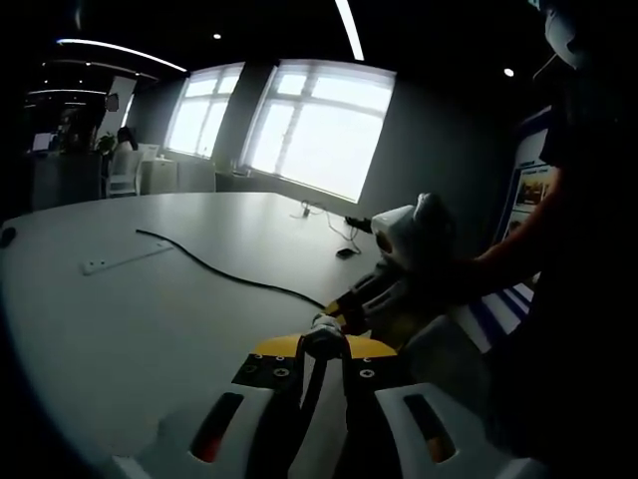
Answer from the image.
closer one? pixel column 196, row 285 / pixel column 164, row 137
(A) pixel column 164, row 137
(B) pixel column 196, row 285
B
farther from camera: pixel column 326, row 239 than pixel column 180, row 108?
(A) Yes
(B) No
B
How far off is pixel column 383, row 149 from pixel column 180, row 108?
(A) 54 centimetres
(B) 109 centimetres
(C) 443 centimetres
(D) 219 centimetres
C
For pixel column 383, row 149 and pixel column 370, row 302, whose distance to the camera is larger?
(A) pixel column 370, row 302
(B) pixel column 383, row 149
B
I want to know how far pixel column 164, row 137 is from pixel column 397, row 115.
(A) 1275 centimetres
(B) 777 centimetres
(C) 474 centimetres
C
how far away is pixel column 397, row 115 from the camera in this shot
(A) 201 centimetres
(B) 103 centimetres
A
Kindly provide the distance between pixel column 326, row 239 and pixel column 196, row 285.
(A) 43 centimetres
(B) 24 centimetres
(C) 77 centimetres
C
